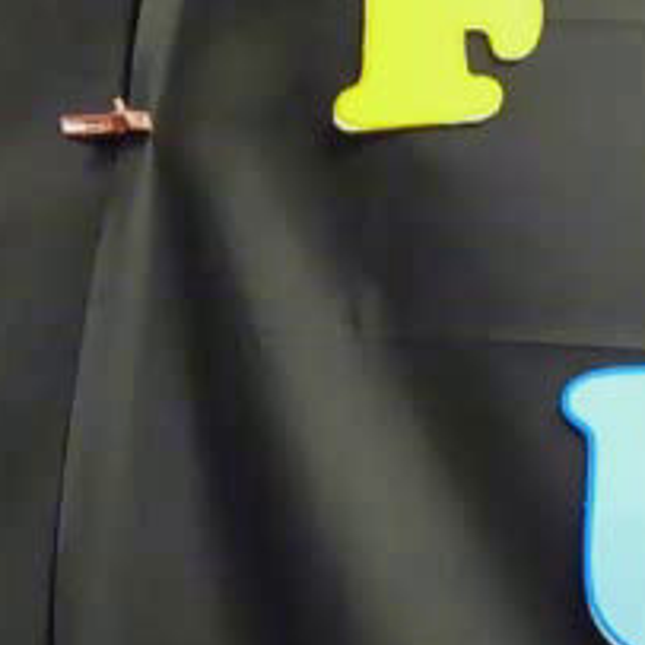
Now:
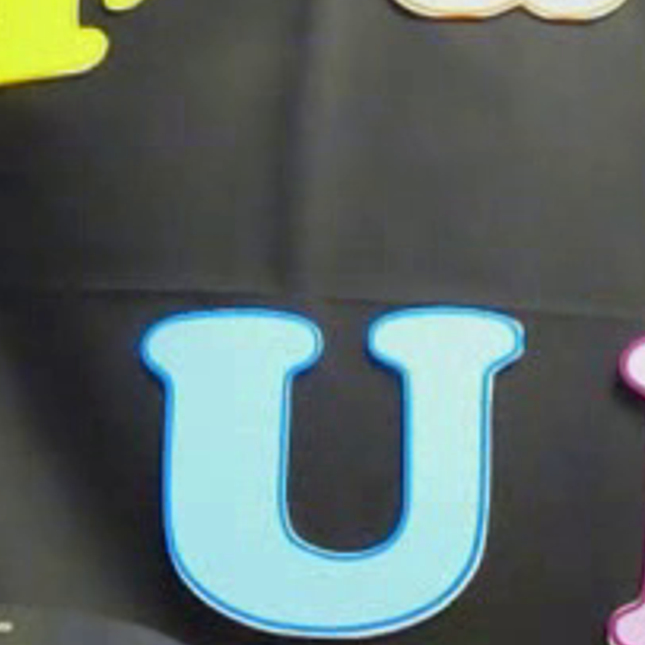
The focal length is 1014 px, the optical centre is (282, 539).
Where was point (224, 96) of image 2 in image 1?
[623, 152]
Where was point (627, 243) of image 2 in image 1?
out of view
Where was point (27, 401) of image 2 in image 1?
[435, 449]
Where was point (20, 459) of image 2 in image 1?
[438, 505]
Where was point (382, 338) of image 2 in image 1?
out of view
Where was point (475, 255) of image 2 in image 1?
out of view
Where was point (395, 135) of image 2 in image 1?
out of view
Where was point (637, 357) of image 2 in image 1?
out of view
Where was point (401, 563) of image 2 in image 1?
out of view
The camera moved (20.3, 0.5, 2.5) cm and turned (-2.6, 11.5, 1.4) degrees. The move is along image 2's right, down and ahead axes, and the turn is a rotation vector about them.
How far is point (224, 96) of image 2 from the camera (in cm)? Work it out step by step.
Match in image 1: (623, 152)
Lens distortion: too large to triangulate
Depth by eye ≈ 89.2 cm
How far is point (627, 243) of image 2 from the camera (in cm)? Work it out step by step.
Match in image 1: out of view, so can't triangulate
Depth by eye ≈ 80.5 cm
